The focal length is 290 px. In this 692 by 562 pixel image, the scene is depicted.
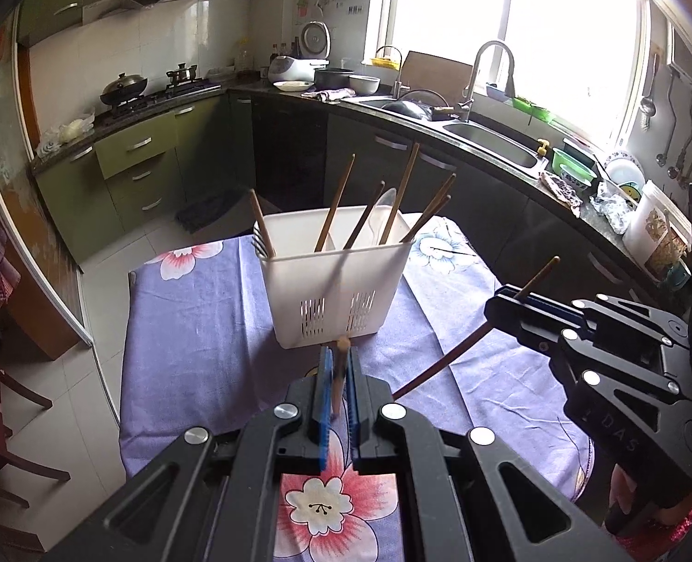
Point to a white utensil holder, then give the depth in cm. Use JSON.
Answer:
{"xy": [335, 294], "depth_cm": 28.0}

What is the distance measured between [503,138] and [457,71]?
41.7 cm

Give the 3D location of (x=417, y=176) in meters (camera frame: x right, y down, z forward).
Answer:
(0.243, -0.354, 0.894)

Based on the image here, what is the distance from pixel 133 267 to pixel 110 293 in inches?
8.63

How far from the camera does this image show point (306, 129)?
113.3 cm

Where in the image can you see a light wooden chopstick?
[340, 377]

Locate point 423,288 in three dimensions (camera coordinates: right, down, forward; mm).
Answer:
(121, 11, 435)

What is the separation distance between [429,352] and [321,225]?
21.4 centimetres

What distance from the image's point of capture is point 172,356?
0.312m

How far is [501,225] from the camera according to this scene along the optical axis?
769 mm

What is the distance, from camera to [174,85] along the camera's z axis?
1264 millimetres

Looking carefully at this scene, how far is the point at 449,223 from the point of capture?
1.889 feet

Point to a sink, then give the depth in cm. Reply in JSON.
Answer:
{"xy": [492, 137], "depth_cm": 97.7}

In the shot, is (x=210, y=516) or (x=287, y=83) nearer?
(x=210, y=516)

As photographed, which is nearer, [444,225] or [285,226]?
[285,226]

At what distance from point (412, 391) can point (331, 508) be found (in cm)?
16.7

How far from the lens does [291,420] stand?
0.246ft

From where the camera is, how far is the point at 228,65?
1.633 m

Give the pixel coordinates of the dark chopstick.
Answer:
(451, 354)

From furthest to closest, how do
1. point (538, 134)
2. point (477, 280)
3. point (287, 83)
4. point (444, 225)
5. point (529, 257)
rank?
1. point (287, 83)
2. point (538, 134)
3. point (529, 257)
4. point (444, 225)
5. point (477, 280)

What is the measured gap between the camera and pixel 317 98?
100.5cm
